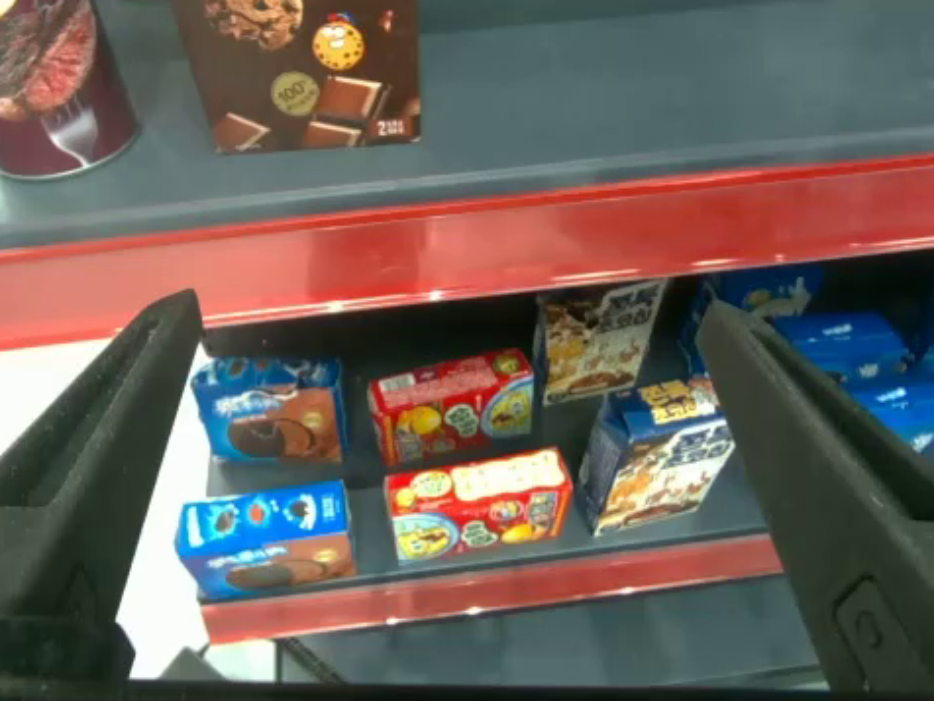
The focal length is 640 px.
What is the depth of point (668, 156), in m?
0.254
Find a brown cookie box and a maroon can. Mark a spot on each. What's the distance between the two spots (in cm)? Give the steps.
Brown cookie box: pixel (297, 69), depth ≈ 24.8 cm
Maroon can: pixel (22, 77), depth ≈ 23.2 cm
Difference across the image ≈ 9.9 cm
Depth difference = 24.8 − 23.2 = 1.6 cm
Straight-line distance = √(difference across the image² + depth difference²) = √(9.9² + 1.6²) = 10.0 cm
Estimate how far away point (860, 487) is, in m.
0.084
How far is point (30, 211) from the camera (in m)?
0.250
